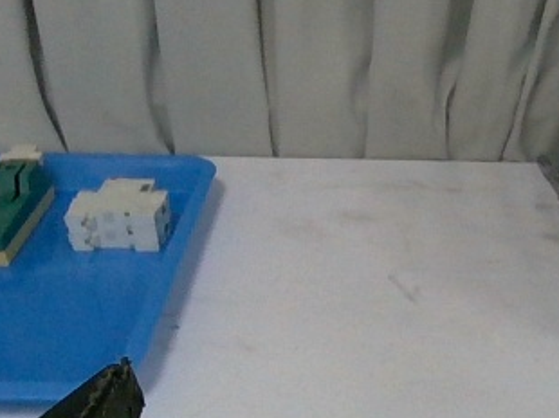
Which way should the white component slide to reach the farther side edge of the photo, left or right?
right
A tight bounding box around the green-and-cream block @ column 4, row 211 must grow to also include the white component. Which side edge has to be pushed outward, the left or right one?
right
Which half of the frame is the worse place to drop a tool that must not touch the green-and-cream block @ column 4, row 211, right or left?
left
